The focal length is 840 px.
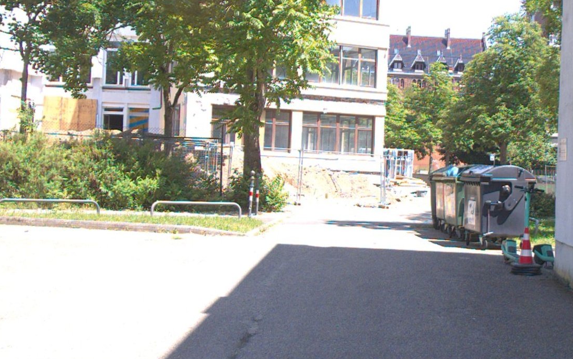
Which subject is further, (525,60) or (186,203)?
(525,60)

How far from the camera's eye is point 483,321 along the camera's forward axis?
310 inches

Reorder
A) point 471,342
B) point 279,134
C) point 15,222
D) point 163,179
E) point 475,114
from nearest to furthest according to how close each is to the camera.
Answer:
point 471,342 < point 15,222 < point 163,179 < point 279,134 < point 475,114

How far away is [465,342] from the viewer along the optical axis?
23.0 ft

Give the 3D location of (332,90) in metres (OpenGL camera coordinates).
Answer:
(2.92, 5.32, -53.10)

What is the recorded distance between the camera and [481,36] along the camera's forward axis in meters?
63.4

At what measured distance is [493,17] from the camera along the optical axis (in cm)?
6508

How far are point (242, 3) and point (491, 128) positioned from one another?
133ft

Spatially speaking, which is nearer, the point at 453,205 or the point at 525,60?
the point at 453,205

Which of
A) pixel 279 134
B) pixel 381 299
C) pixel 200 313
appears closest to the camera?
pixel 200 313

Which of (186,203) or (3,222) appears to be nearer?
(3,222)

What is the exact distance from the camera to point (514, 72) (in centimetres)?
6330

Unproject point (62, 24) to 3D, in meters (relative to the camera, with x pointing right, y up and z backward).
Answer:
(-6.02, 3.99, -23.03)

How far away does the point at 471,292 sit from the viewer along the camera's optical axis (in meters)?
9.49

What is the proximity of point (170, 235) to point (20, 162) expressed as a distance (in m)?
7.24

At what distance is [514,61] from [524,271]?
174ft

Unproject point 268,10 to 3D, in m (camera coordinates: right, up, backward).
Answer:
(-0.45, 3.96, -20.68)

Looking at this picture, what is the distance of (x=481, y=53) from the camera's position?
201ft

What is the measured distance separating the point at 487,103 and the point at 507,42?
194 inches

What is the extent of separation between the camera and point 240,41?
844 inches

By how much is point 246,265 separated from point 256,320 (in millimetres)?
3576

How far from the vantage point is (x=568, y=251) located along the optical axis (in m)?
10.7

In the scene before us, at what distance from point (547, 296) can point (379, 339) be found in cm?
315
